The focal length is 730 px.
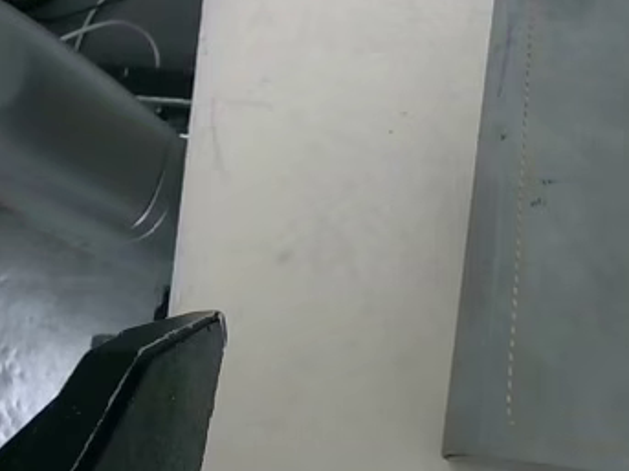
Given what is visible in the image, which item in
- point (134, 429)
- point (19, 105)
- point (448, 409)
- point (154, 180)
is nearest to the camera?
point (134, 429)

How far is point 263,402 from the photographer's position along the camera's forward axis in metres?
0.198

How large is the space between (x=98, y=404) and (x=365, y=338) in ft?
0.454

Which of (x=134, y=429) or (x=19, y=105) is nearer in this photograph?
(x=134, y=429)

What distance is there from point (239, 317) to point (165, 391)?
124 millimetres

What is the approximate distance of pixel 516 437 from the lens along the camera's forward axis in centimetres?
17.1

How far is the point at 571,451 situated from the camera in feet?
0.561

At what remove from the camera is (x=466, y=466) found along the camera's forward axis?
193 mm

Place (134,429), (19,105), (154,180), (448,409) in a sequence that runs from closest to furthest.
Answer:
1. (134,429)
2. (448,409)
3. (19,105)
4. (154,180)

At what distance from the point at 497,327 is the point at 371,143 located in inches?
2.91

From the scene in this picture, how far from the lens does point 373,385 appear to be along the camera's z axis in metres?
0.200

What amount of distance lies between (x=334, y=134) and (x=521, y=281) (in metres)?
0.076

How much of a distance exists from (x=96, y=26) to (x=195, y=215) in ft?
2.678

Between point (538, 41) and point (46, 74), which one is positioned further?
point (46, 74)

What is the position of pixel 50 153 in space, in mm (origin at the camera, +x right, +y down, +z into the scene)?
(-138, -43, 398)

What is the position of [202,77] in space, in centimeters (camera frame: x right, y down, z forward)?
(-3.4, -4.9, 23.3)

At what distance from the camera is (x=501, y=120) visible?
203 millimetres

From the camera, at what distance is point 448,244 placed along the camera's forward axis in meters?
0.215

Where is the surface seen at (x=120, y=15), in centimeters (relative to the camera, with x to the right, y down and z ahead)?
(-24.8, -28.3, 96.5)

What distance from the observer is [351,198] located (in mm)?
219

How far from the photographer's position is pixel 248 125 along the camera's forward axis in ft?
0.745

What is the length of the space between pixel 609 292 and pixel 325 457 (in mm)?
88

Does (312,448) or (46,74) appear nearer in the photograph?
(312,448)
